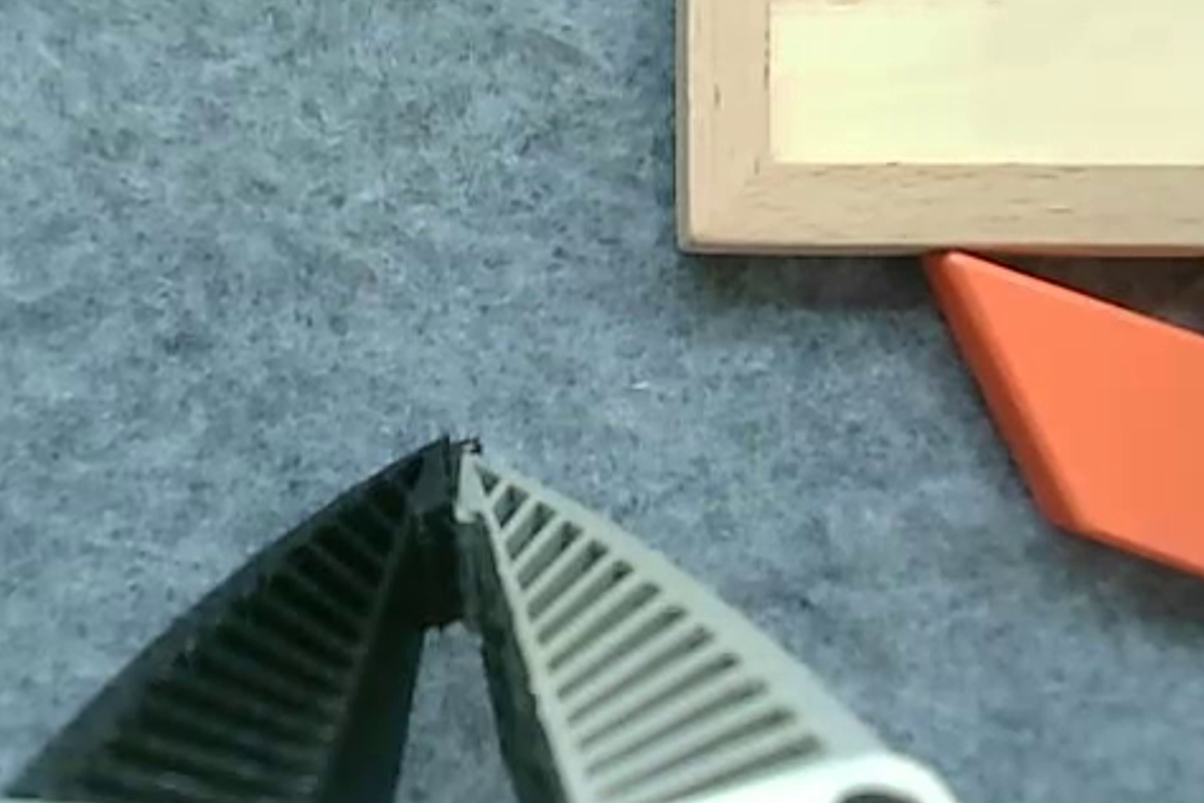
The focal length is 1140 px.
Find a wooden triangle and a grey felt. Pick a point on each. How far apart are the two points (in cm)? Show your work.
Wooden triangle: pixel (1172, 445), depth ≈ 12.6 cm
Grey felt: pixel (191, 59), depth ≈ 13.8 cm
Gap in the image plane ≈ 11.9 cm
Depth gap = 13.8 − 12.6 = 1.2 cm
Straight-line distance = √(gap in the image plane² + depth gap²) = √(11.9² + 1.2²) = 12.0 cm
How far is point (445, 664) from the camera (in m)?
0.132
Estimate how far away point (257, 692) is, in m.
0.092
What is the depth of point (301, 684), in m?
0.093
